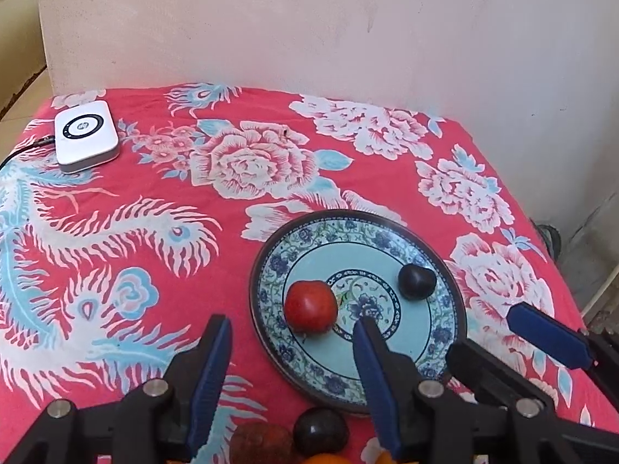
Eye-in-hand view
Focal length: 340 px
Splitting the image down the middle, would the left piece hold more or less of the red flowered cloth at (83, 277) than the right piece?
more
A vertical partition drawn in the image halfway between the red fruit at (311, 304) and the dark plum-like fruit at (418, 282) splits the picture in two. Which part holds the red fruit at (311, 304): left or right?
left
